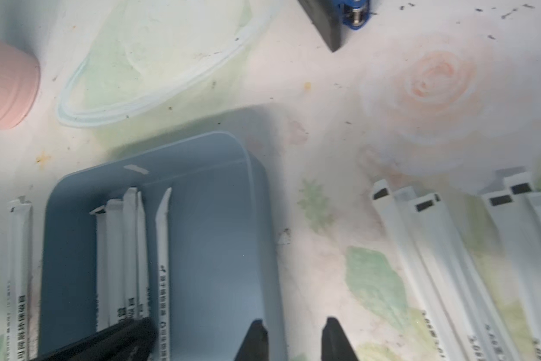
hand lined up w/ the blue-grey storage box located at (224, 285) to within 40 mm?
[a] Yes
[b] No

b

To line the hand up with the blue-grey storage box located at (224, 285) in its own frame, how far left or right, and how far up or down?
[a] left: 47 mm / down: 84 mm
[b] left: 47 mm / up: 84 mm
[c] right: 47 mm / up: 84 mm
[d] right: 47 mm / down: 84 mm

a

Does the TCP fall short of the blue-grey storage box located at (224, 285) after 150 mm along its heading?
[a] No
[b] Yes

a

